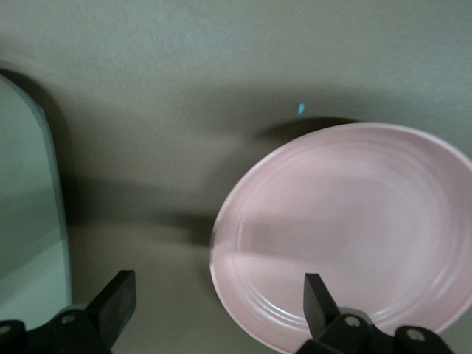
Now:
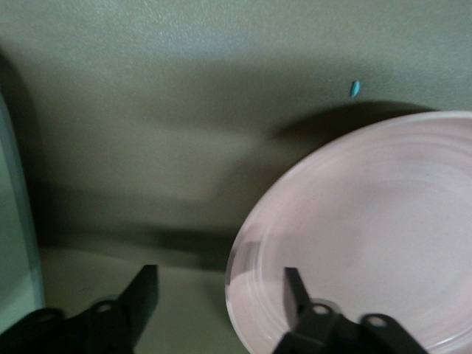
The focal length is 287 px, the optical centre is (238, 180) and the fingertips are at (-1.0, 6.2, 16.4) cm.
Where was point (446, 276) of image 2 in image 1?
[392, 254]
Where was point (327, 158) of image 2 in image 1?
[282, 158]
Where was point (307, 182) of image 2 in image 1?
[269, 176]
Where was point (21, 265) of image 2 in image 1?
[56, 241]
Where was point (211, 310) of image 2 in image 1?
[201, 279]
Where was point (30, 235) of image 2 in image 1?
[63, 219]
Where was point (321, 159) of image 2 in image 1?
[277, 159]
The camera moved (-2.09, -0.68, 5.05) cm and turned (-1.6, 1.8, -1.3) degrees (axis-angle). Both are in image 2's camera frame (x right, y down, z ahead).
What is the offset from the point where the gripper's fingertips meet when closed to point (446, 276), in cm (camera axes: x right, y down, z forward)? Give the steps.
Match in image 1: (392, 254)
Lens distortion: small
With the camera's turn undone = (392, 254) rotated by (1.6, -1.8, 1.3) degrees = (378, 248)
Disparity in x = 378 − 446 = -68 px
Pixels from centre = 378 − 238 = 140 px
Depth = (focal length × move right − pixels from centre × move ahead) ÷ disparity = (287 × (-2.09) − 140 × 5.05) ÷ (-68) = (-599.83 − 707) ÷ (-68) = -1306.83 ÷ (-68) = 19.2 cm
Right of the camera ≈ 14.1 cm
Down from the camera ≈ 6.6 cm
Offset = (right, down, depth) − fingertips = (14.1, 6.6, 19.2) − (-1.0, 6.2, 16.4) = (15.1, 0.4, 2.8) cm
Between the fingers? no
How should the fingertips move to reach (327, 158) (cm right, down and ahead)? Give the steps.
Match in image 1: (282, 158)
Lens distortion: small
With the camera's turn undone = (282, 158) rotated by (1.6, -1.8, 1.3) degrees = (273, 151)
Disparity in x = 273 − 327 = -54 px
Pixels from centre = 273 − 238 = 35 px
Depth = (focal length × move right − pixels from centre × move ahead) ÷ disparity = (287 × (-2.09) − 35 × 5.05) ÷ (-54) = (-599.83 − 176.75) ÷ (-54) = -776.58 ÷ (-54) = 14.4 cm
Right of the camera = (x − centre x) × depth ÷ focal length = (327 − 238) × 14.4 ÷ 287 = 4.5 cm
Down from the camera = (y − centre y) × depth ÷ focal length = (158 − 180) × 14.4 ÷ 287 = -1.1 cm
Offset = (right, down, depth) − fingertips = (4.5, -1.1, 14.4) − (-1.0, 6.2, 16.4) = (5.5, -7.3, -2.0) cm
Between the fingers? no
